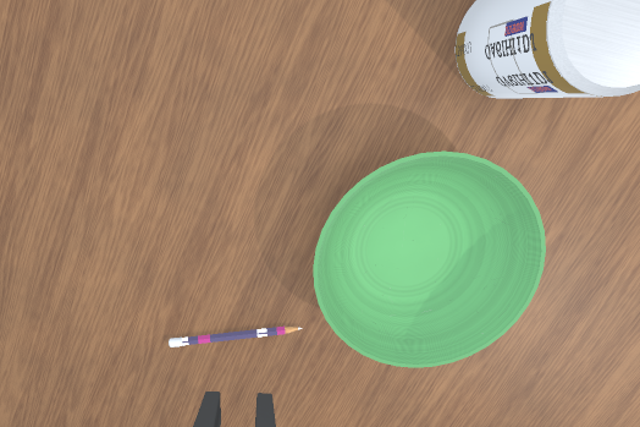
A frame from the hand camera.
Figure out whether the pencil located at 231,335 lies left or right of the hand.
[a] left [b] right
a
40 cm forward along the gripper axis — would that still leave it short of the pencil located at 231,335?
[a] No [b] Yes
a
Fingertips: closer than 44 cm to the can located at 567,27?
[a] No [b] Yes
b
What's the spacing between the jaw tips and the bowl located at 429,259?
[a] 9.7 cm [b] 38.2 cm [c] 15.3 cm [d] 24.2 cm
d
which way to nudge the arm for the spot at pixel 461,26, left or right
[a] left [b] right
b
